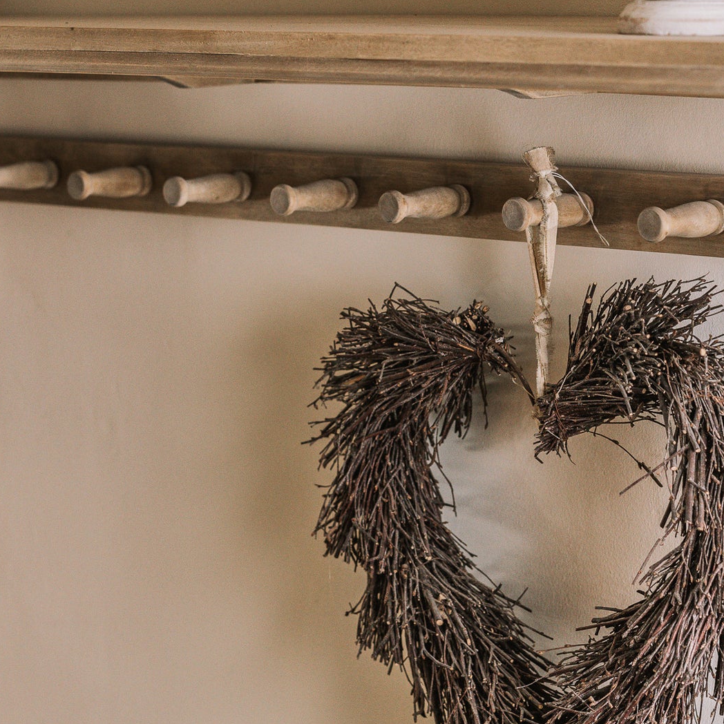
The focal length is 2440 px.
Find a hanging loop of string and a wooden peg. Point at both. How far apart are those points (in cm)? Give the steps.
Hanging loop of string: pixel (548, 247), depth: about 137.6 cm
Wooden peg: pixel (425, 203), depth: about 146.3 cm
Gap in the image plane: about 7.2 cm
Depth gap = 146.3 - 137.6 = 8.7 cm
Straight-line distance = sqrt(gap in the image plane^2 + depth gap^2) = sqrt(7.2^2 + 8.7^2) = 11.3 cm
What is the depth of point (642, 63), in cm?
117.5
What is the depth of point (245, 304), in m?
1.635
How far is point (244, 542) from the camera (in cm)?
164.2
